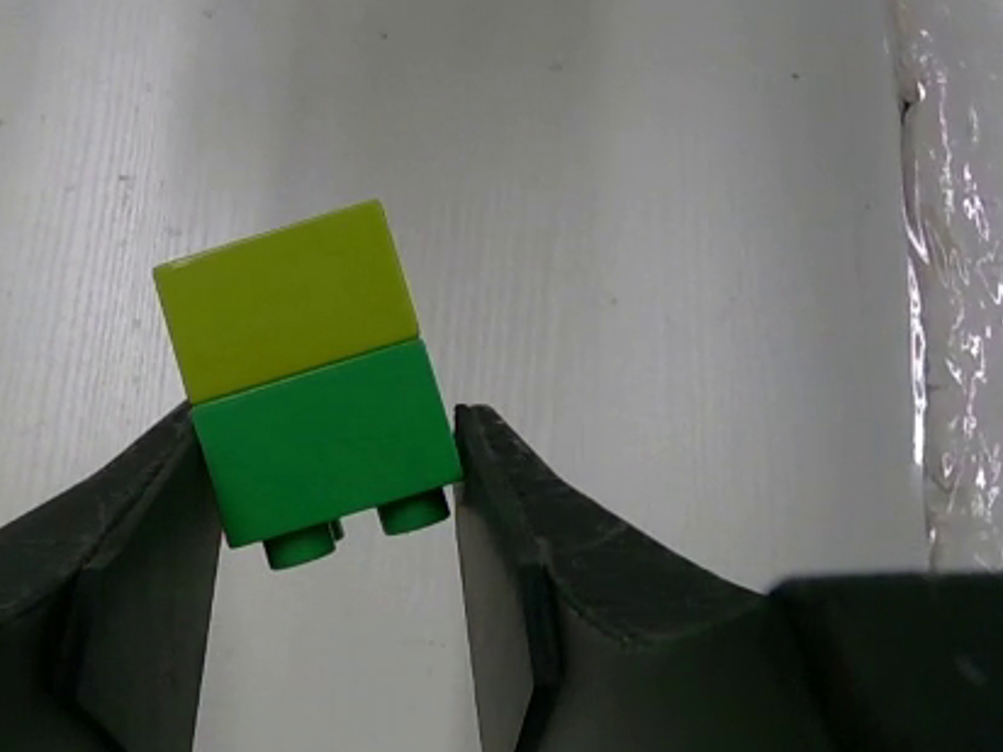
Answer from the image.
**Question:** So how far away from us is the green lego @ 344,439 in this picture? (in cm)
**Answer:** 12.7 cm

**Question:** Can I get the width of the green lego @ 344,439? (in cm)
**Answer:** 1.9 cm

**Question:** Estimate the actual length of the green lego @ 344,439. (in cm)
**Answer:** 3.2 cm

